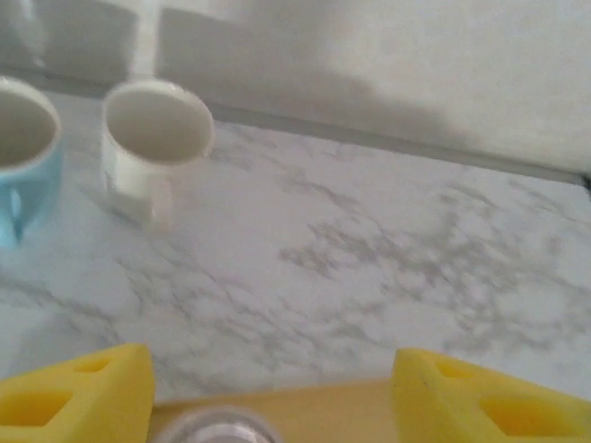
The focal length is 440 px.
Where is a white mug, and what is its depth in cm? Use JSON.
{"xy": [156, 122], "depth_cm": 35.7}
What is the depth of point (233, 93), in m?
0.52
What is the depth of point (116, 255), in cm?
38.4
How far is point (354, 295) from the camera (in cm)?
45.0
